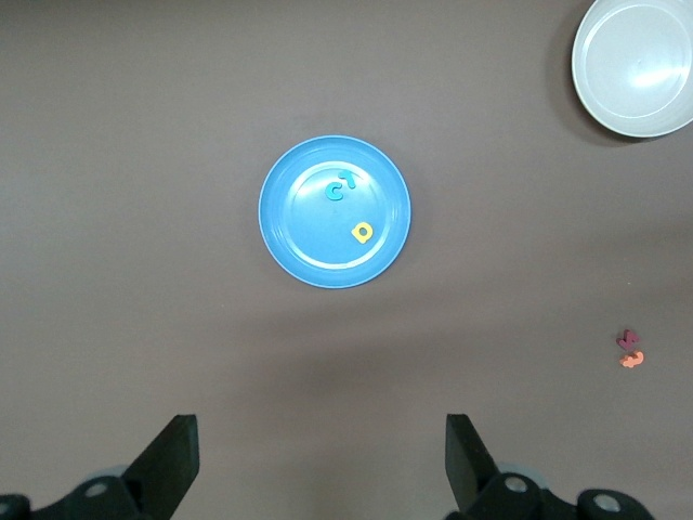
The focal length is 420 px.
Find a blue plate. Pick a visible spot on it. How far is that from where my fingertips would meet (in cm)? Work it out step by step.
Where the fingertips would meet: at (323, 423), depth ≈ 16.4 cm
Blue plate: at (336, 206), depth ≈ 56.0 cm
Forward = object depth − fingertip depth = 56.0 − 16.4 = 39.6 cm
Right of the fingertips ≈ -0.8 cm
Down from the fingertips ≈ -14.0 cm
Total distance = √(forward² + right² + down²) = √(39.6² + (-0.8)² + (-14.0)²) = 42.0 cm
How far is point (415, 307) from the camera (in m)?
0.584
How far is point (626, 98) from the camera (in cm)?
54.5
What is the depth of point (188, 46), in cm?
53.9
